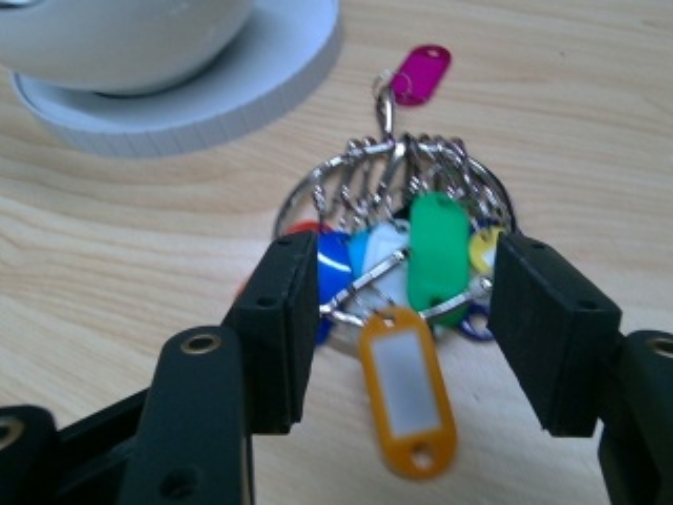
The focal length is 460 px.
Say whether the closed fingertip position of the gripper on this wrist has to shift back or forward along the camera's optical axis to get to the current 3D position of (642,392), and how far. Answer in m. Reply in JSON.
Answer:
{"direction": "back", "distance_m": 0.052}

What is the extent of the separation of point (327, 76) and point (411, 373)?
6.26 inches

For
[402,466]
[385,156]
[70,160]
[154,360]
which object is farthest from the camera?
[70,160]

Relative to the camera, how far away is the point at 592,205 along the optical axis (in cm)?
16.8

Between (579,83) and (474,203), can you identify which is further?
(579,83)

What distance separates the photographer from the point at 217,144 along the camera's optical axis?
20.9 centimetres

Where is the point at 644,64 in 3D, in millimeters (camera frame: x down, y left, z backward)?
(-91, -149, -209)

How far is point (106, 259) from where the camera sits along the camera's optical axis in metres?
0.182

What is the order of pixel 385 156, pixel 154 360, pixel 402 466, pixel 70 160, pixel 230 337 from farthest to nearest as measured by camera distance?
pixel 70 160 > pixel 385 156 > pixel 154 360 > pixel 402 466 > pixel 230 337

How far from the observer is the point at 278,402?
0.255 ft

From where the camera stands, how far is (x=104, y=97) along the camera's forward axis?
0.217m

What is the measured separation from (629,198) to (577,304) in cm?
12.6

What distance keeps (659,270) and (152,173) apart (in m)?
0.204

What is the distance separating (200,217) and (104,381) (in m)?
0.069

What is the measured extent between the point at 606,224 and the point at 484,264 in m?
0.055

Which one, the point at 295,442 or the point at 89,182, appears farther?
the point at 89,182

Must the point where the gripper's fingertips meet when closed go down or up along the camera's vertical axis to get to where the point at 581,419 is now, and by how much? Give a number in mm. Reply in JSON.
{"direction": "down", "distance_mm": 22}

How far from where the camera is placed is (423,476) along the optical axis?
12.4 cm

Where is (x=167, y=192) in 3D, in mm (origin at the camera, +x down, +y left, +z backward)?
(-25, 71, -197)

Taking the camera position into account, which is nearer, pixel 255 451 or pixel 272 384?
pixel 272 384

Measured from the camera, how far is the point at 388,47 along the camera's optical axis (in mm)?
237

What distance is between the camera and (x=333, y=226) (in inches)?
6.91

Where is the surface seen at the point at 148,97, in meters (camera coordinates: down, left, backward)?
(-0.070, 0.085, -0.212)

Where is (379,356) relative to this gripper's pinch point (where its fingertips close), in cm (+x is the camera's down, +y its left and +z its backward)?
(2.3, 0.4, -2.0)

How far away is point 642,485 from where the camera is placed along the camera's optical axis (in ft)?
0.195

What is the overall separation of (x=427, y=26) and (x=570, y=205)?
0.439 ft

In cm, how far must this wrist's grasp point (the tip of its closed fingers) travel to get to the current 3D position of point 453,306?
3.3
